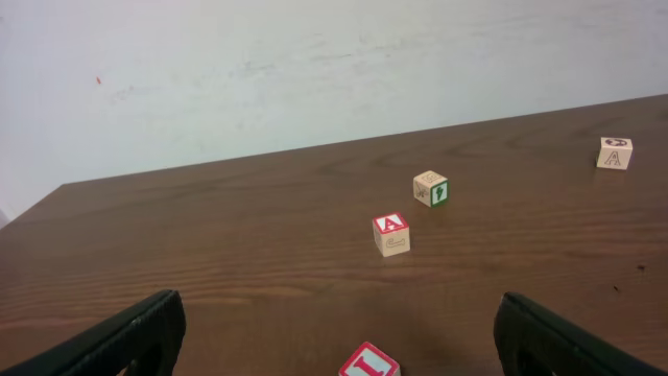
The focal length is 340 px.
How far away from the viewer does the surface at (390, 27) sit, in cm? 56.1cm
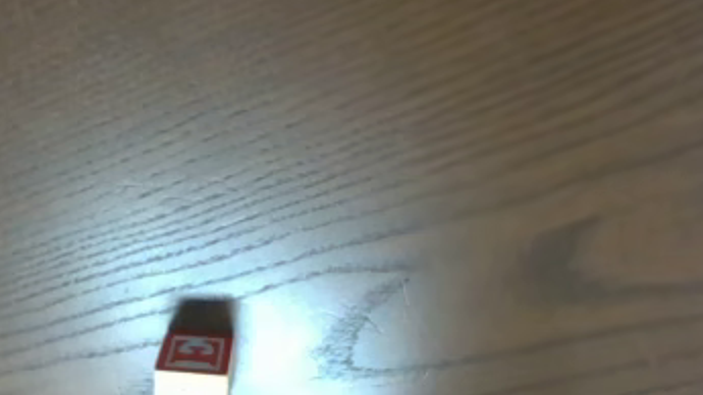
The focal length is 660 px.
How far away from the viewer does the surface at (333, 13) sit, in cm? 24.1cm
